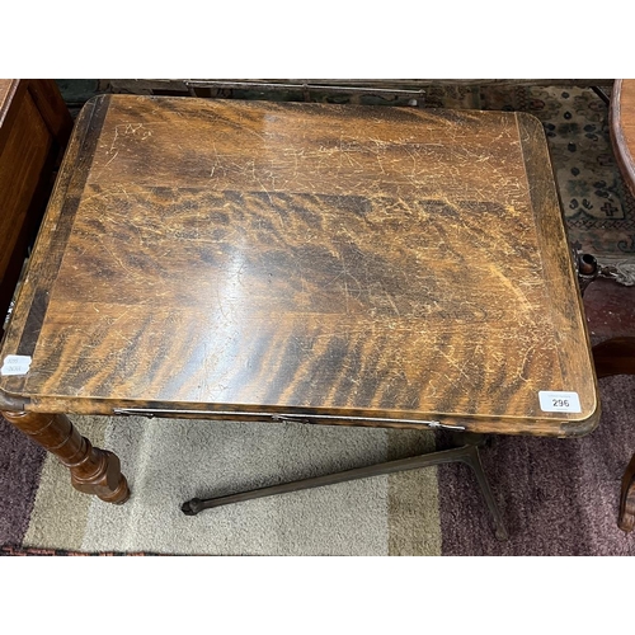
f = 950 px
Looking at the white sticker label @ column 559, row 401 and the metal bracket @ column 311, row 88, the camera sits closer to the white sticker label.
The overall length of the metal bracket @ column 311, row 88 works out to 0.4 m.
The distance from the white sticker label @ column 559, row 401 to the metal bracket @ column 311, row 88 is 0.7 m.
